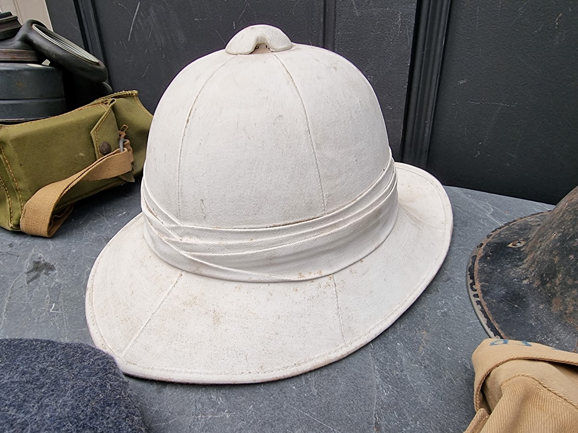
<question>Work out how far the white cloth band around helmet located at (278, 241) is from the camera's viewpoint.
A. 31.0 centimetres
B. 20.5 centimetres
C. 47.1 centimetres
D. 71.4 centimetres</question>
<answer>C</answer>
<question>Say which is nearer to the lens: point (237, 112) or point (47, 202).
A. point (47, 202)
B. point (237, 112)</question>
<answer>B</answer>
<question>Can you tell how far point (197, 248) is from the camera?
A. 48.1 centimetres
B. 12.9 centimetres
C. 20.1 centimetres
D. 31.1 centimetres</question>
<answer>A</answer>
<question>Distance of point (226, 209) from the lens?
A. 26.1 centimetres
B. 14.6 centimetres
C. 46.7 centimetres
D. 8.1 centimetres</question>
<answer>C</answer>
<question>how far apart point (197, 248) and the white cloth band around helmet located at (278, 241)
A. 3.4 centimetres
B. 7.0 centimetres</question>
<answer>B</answer>
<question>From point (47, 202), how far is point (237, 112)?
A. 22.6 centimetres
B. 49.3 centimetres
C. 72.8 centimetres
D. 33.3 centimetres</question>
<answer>D</answer>
